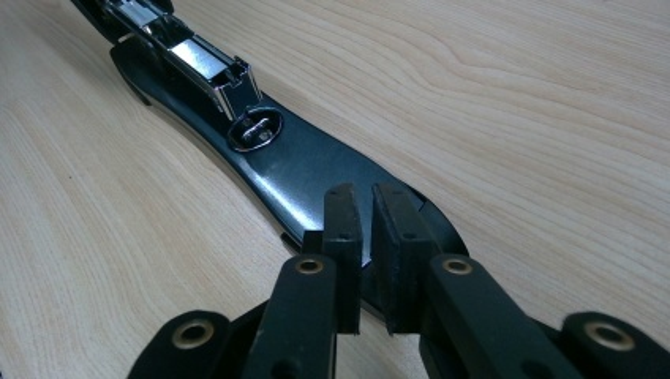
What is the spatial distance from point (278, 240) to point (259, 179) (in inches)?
1.10

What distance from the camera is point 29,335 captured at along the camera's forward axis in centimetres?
13.8

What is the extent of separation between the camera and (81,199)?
0.568ft

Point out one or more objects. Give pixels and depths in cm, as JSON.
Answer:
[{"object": "round anvil plate", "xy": [255, 131], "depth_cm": 16.0}, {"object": "chrome staple channel", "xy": [209, 67], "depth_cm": 14.9}]

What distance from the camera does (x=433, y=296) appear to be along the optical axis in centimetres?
6.4

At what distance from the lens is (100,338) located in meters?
0.134

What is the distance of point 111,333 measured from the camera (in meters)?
0.134

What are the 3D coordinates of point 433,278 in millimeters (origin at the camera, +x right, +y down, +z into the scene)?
(19, 17, 64)

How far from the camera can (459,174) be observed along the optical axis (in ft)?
0.505

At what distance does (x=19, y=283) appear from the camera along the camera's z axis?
151mm

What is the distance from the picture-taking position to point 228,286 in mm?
139

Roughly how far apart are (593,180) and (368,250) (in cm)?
10.6

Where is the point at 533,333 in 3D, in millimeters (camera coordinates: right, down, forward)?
(29, 21, 50)

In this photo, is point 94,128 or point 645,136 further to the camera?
point 94,128

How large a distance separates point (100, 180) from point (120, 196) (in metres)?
0.019

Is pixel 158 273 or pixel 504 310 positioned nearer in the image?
pixel 504 310

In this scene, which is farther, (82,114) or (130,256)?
(82,114)

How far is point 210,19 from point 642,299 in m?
0.288
